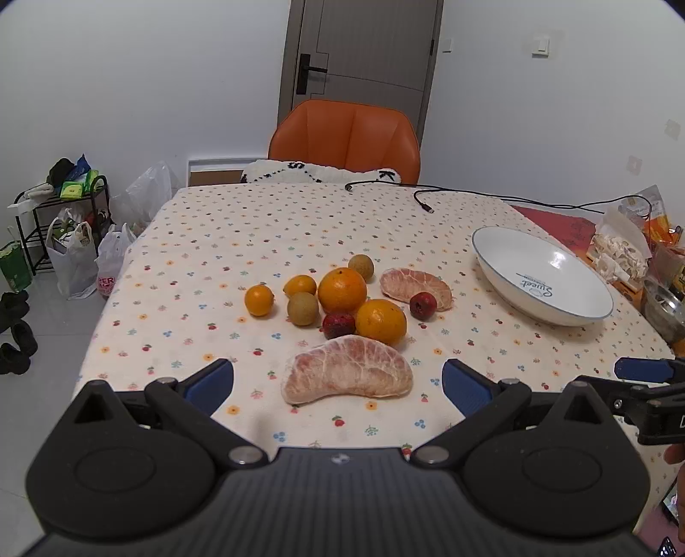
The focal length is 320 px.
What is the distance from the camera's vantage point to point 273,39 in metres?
1.25

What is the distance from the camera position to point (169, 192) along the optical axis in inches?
52.69

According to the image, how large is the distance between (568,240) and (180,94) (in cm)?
175.1

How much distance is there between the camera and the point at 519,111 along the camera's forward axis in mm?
1037

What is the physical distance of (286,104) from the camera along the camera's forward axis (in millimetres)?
1477

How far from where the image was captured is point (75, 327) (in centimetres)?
107.4

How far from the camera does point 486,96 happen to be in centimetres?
119.9

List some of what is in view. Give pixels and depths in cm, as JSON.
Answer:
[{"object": "desk", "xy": [213, 239], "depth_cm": 35.5}]

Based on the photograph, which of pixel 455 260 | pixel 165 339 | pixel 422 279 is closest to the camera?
pixel 165 339

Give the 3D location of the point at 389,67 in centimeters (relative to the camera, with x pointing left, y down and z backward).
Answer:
(-27.4, -124.0, -147.9)

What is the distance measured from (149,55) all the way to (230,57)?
0.45m

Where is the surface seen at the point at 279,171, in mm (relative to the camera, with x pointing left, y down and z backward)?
(176, -334, -869)

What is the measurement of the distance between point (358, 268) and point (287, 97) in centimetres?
153.5

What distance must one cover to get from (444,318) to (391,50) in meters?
1.78

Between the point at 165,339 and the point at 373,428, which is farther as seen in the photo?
the point at 165,339

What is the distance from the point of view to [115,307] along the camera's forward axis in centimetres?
23.5

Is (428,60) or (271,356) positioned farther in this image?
(428,60)

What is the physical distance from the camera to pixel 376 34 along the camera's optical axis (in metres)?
1.35
